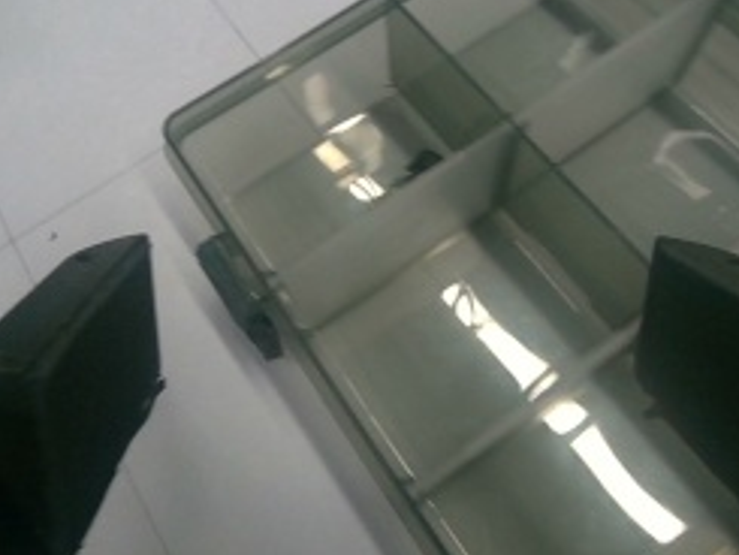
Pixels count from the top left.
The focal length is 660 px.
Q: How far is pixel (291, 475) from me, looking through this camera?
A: Approx. 16.0 cm
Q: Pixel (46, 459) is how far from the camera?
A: Approx. 6.6 cm
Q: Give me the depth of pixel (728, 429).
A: Approx. 8.4 cm
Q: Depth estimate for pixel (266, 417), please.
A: Approx. 16.5 cm
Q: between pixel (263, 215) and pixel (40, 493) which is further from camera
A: Pixel (263, 215)
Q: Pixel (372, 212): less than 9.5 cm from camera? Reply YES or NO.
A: NO
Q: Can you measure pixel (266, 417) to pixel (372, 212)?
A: Approx. 6.3 cm
